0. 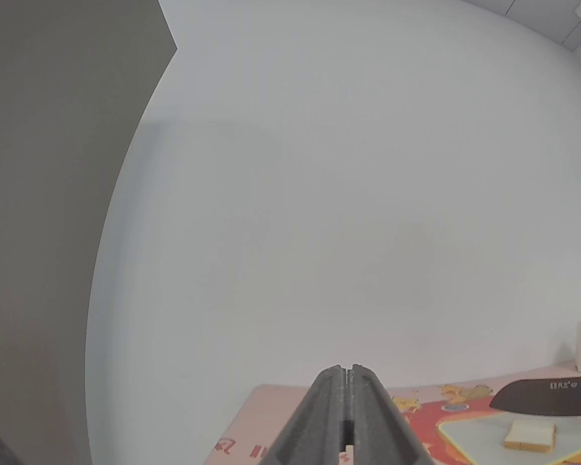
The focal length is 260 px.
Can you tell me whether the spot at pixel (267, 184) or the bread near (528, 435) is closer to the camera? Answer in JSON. {"value": "bread near (528, 435)"}
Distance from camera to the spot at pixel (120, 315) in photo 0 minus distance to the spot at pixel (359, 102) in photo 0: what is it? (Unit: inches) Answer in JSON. {"value_in": -6.7}
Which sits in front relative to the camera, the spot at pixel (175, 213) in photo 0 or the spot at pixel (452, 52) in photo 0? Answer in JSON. {"value": "spot at pixel (175, 213) in photo 0"}
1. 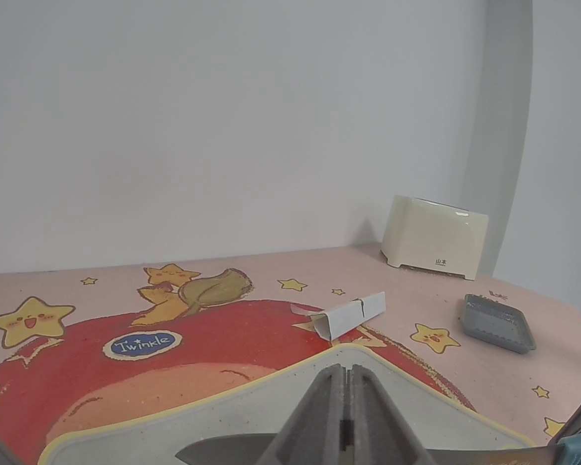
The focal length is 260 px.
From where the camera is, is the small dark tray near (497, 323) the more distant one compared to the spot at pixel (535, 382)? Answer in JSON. {"value": true}
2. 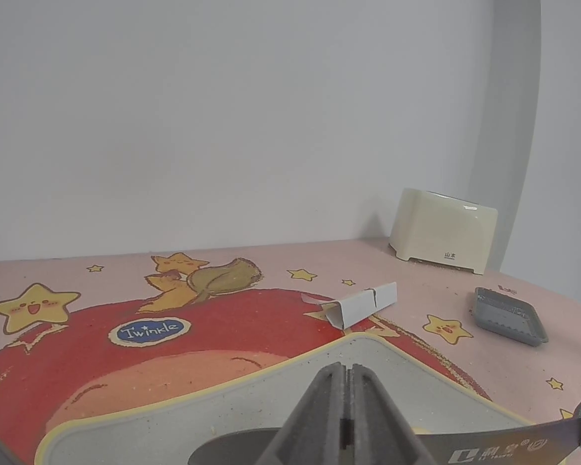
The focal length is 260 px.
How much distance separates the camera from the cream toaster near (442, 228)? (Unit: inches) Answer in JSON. {"value_in": 19.7}
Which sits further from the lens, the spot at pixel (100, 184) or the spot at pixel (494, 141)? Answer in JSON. {"value": "spot at pixel (494, 141)"}
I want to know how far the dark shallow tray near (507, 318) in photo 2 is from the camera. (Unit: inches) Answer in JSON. {"value_in": 10.8}
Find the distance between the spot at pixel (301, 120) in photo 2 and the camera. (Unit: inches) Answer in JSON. {"value_in": 18.0}
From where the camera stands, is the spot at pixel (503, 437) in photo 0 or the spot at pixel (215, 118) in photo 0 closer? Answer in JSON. {"value": "spot at pixel (503, 437) in photo 0"}
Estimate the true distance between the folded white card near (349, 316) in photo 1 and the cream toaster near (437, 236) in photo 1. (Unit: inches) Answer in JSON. {"value_in": 14.3}
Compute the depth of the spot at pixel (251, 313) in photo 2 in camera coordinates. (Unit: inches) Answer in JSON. {"value_in": 9.8}
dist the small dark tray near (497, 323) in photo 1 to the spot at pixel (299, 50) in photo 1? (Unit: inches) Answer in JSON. {"value_in": 22.2}
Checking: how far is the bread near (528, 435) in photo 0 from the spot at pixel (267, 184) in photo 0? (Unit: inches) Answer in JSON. {"value_in": 32.0}
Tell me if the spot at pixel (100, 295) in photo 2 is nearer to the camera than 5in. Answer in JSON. {"value": false}
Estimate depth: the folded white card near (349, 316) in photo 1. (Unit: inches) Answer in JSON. {"value_in": 10.5}
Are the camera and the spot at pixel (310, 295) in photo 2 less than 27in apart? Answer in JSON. {"value": true}
